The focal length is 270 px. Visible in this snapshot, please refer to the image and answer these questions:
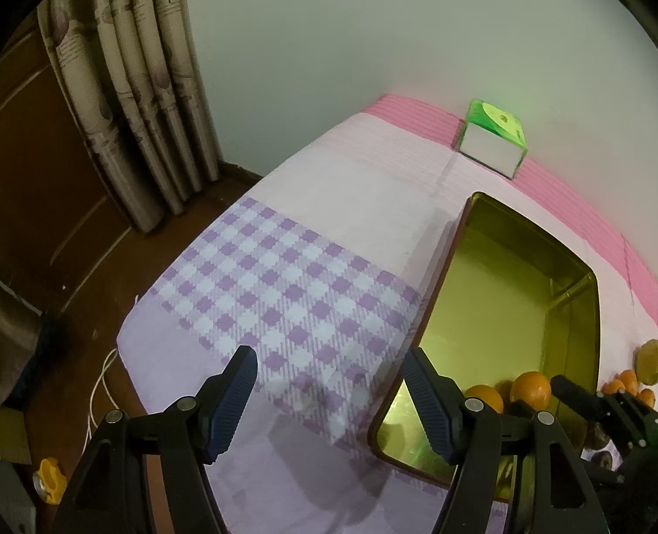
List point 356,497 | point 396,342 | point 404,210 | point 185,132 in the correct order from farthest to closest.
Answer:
point 185,132 > point 404,210 > point 396,342 > point 356,497

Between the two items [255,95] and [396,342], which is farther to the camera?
[255,95]

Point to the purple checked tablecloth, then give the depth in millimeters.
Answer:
[285, 290], 214 millimeters

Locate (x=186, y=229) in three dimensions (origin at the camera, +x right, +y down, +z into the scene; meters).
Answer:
(-0.548, -0.151, 0.926)

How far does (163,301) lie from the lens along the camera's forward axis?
0.203m

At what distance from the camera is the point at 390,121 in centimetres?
37.2

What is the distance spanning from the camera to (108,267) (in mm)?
834

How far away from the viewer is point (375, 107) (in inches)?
15.68

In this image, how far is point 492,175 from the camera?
0.318 meters

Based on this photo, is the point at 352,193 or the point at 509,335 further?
the point at 352,193

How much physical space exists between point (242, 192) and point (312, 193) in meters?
0.848

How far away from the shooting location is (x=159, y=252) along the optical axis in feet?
2.865

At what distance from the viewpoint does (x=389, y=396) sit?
130 mm

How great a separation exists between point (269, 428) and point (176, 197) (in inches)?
38.78

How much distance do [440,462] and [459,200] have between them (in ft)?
0.884

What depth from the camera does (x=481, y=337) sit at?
0.195 meters

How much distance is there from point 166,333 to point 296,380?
11.6 centimetres

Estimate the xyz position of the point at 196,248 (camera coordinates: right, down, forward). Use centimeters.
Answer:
(-12.5, -1.8, 23.2)
